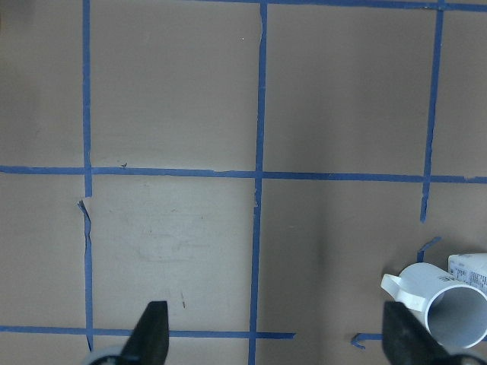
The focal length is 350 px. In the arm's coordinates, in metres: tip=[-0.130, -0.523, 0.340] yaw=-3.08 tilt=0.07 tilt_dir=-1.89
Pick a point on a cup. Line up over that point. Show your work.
Cup: at (450, 307)
Going straight down, the gripper lands at: (250, 212)
Offset right in the picture: about 0.274 m
Offset up in the picture: about -0.137 m
Picture right, in the arm's axes = (cos(yaw), sin(yaw)) = (cos(-3.08), sin(-3.08)) = (-0.998, -0.062)
Picture up, in the arm's axes = (-sin(yaw), cos(yaw)) = (0.062, -0.998)
Move = offset right * picture right + offset up * picture up = 0.274 * (-0.998, -0.062) + (-0.137) * (0.062, -0.998) = (-0.282, 0.120) m
Goal = tip + move = (-0.130, -0.523) + (-0.282, 0.120) = (-0.412, -0.403) m
Distance to move = sqrt((-0.282)^2 + 0.120^2) = 0.306 m
Lined up to begin with (within 0.02 m)? 0.306 >= 0.02, so no
